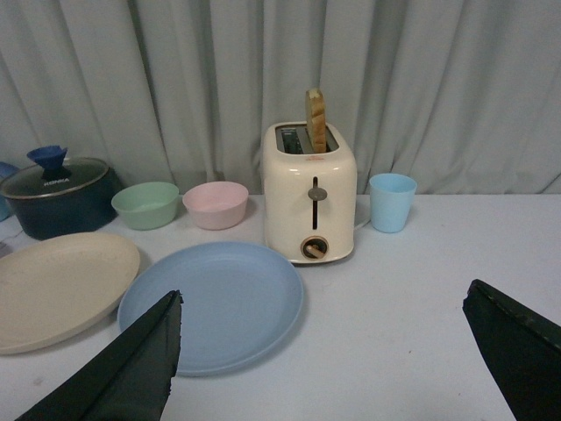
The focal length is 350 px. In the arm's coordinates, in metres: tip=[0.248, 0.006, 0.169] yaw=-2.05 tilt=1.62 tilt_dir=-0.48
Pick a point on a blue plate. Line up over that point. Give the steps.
Blue plate: pixel (242, 291)
Spot straight below the gripper: below the image
Error right in the image ≈ -0.067 m
Error up in the image ≈ 0.293 m
Image right, in the arm's axes = (cos(yaw), sin(yaw)) = (cos(-2.05), sin(-2.05)) = (-0.461, -0.887)
Image up, in the arm's axes = (-sin(yaw), cos(yaw)) = (0.887, -0.461)
Move = error right × image right + error up × image up = -0.067 × (-0.461, -0.887) + 0.293 × (0.887, -0.461) = (0.291, -0.076) m
Goal = tip + move = (0.248, 0.006) + (0.291, -0.076) = (0.539, -0.070) m
Length of the move = √(0.291² + (-0.076)²) = 0.301 m
Lined up before moving (within 0.02 m)? 0.301 ≥ 0.02, so no
